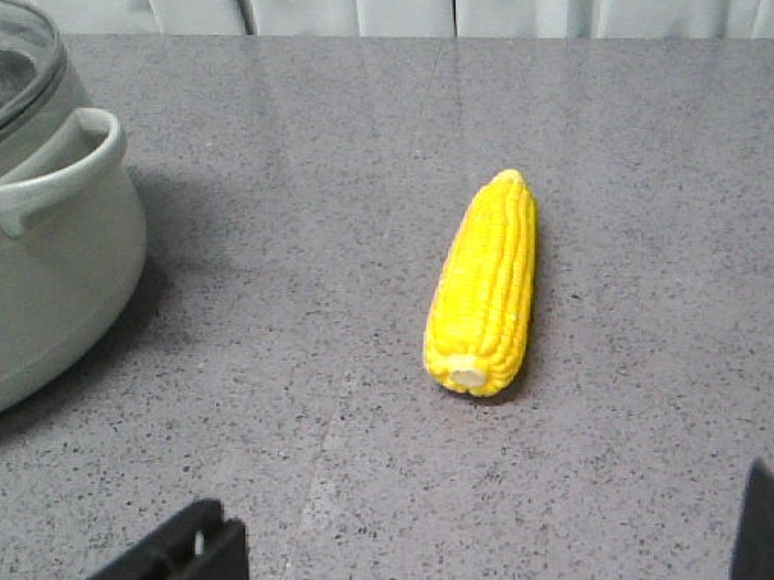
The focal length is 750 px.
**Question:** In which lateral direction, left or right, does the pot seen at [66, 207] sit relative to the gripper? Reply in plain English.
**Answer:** From the hand's current position, the pot seen at [66, 207] is to the left.

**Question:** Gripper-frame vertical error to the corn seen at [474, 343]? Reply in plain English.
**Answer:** The gripper's vertical error to the corn seen at [474, 343], expressed in its own frame, is 5.5 cm down.

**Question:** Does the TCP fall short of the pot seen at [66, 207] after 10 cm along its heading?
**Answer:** yes

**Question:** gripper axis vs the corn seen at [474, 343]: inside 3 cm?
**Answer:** no

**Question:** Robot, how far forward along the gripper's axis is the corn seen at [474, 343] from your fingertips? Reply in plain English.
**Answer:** Counting only the direction the gripper points, the corn seen at [474, 343] is ahead of the jaw tips by 23.5 cm.

